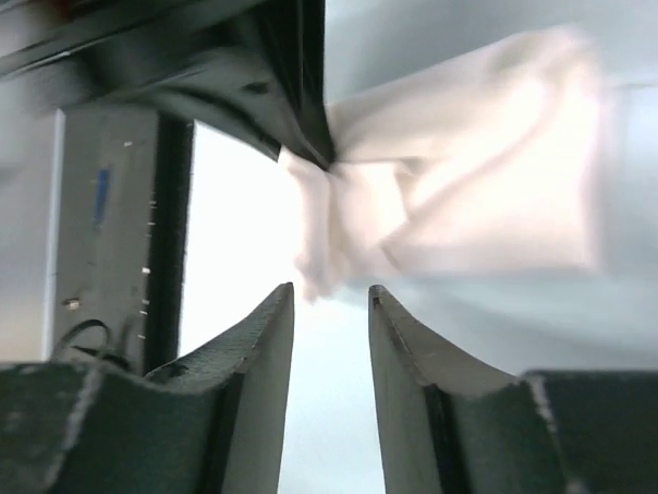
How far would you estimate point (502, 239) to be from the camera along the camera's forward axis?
0.535ft

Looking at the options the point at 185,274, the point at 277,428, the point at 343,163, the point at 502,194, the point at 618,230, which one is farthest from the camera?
the point at 185,274

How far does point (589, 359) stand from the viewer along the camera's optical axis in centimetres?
14.7

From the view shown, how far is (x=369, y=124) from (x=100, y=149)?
0.725ft

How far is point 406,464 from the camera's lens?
0.243 feet

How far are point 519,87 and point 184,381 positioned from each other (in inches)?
6.12

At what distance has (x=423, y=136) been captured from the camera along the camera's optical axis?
0.18 meters

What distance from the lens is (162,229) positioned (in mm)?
287

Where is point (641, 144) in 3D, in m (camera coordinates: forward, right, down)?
(0.140, 0.104, -0.034)

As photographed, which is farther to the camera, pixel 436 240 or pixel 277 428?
pixel 436 240

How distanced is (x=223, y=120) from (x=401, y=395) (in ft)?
0.38

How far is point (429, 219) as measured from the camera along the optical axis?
179mm

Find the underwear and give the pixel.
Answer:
[471, 178]

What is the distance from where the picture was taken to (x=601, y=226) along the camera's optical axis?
145 millimetres

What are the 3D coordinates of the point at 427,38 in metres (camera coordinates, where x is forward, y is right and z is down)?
(0.181, 0.042, -0.089)

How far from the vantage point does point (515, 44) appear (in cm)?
16.1

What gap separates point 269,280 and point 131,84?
14.3 centimetres

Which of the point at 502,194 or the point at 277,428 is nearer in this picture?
the point at 277,428
